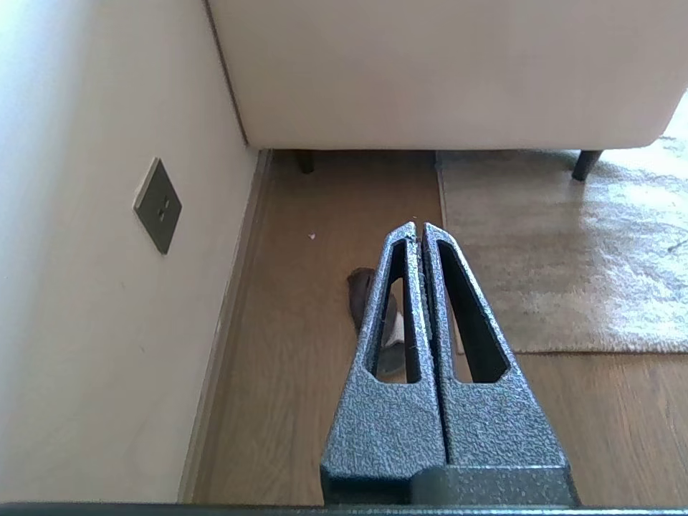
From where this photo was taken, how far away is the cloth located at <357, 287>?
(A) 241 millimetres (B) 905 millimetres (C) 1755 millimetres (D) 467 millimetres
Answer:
B
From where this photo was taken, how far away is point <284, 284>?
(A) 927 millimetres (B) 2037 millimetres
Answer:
A
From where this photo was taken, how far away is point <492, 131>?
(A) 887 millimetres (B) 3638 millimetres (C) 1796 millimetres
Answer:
A
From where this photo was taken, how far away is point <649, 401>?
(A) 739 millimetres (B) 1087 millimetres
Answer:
A
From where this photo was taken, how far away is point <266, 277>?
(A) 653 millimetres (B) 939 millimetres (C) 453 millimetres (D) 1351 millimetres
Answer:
B
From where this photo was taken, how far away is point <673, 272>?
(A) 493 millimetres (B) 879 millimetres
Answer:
B
